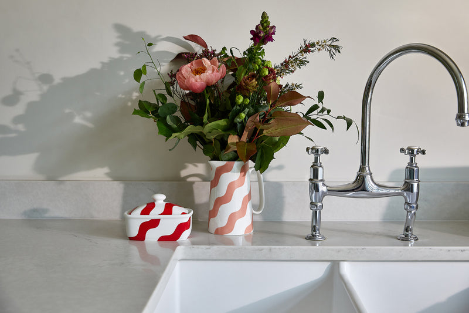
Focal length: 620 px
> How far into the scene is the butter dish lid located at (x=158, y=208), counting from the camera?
approximately 1.4 m
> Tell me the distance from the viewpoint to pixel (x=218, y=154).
approximately 1.4 m
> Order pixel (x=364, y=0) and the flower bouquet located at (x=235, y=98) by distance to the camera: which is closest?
the flower bouquet located at (x=235, y=98)
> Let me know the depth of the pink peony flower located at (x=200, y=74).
approximately 1.4 m
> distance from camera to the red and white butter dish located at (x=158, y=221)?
approximately 1.4 m
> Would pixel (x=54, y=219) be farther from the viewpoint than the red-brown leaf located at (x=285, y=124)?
yes
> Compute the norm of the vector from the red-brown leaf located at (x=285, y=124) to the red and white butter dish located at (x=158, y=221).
approximately 0.4 m
